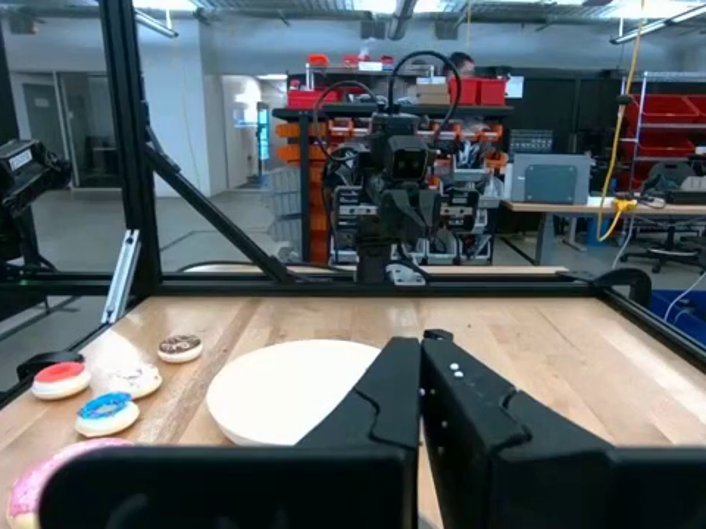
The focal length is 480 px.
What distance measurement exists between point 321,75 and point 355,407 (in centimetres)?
394.5

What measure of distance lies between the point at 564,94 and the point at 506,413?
4548 mm

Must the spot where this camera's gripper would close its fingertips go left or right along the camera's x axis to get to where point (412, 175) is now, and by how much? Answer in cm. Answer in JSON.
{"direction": "right", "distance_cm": 6.1}

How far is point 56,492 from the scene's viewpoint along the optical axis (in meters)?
0.035

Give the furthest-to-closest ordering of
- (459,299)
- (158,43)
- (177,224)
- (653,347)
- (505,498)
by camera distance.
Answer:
(158,43)
(177,224)
(459,299)
(653,347)
(505,498)

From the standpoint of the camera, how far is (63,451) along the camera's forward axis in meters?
0.366

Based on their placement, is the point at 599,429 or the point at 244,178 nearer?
the point at 599,429

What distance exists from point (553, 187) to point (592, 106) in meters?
2.303

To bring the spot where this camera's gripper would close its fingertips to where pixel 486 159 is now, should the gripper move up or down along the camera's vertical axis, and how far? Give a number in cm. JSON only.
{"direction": "up", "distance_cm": 51.5}

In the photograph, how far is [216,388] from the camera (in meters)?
0.457

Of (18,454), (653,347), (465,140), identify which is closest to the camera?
(18,454)

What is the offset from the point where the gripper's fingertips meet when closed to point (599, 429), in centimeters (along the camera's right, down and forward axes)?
(20.2, 12.7, 30.0)

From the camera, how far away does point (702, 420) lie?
0.417m

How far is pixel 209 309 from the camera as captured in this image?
2.325ft

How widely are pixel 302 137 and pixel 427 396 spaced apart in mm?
2587

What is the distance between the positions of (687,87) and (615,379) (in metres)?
5.117

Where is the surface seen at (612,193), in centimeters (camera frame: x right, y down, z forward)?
(133.3, -36.6, 238.7)

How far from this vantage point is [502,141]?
233.8cm

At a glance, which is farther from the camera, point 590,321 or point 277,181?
point 277,181

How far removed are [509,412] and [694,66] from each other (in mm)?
5857

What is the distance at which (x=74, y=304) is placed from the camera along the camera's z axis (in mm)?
3252

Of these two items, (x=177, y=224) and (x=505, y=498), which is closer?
(x=505, y=498)

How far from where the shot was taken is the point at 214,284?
0.770 m

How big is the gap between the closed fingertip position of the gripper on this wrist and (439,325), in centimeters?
54.5

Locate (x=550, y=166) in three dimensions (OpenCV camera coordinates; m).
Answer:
(0.925, -0.456, 2.188)

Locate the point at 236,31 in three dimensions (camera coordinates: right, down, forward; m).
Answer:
(-1.168, -2.342, 4.845)

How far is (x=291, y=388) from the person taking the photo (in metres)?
0.470
